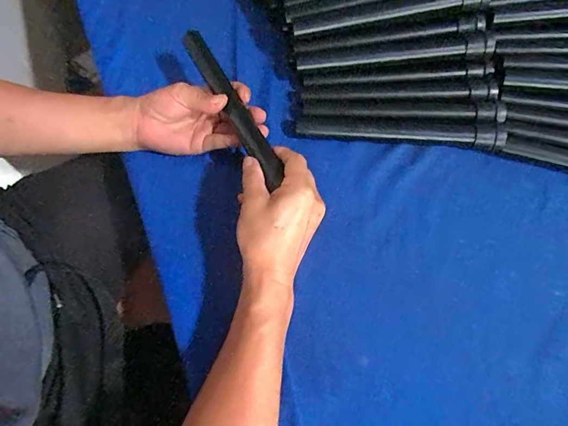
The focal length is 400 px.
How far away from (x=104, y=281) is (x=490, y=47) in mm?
572

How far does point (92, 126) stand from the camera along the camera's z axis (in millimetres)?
443

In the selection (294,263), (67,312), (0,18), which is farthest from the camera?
(0,18)

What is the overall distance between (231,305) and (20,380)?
0.20 meters

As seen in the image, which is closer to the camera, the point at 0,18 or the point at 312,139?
the point at 312,139

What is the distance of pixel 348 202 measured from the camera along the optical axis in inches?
17.86

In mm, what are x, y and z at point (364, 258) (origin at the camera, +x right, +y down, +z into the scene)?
(86, 49, 425)

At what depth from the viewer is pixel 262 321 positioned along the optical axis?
0.33 meters

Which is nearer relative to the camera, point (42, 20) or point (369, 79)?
point (369, 79)

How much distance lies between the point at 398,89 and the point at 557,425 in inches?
15.30

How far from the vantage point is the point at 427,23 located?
52.1cm

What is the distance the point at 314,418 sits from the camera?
355mm

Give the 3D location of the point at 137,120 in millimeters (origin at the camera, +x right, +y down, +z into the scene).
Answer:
(-165, -104, 450)

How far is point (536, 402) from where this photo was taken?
355 millimetres

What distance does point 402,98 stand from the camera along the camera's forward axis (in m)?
0.50

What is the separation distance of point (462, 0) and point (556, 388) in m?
0.45

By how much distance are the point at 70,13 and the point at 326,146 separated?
3.963 ft

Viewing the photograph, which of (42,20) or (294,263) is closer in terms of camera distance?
(294,263)

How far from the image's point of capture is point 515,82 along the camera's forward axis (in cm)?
50.2

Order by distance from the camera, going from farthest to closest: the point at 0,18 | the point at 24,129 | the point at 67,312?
the point at 0,18
the point at 67,312
the point at 24,129

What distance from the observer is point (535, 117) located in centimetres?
49.3

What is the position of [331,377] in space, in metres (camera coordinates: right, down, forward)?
(0.045, 0.153, 0.373)

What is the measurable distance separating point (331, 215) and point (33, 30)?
127.3 cm
